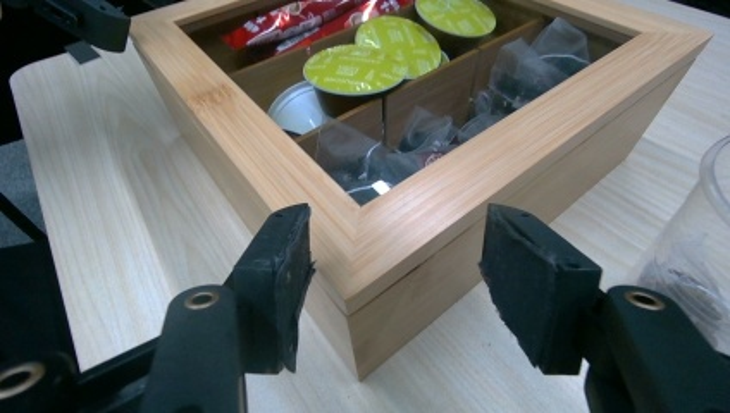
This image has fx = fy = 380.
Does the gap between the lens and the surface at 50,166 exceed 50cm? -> no
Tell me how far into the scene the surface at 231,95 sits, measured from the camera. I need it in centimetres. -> approx. 17cm
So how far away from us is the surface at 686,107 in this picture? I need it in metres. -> approx. 0.29m
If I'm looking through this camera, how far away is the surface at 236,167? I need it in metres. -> approx. 0.14m
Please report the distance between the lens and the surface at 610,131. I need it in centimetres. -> approx. 18cm
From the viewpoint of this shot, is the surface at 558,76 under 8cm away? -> no
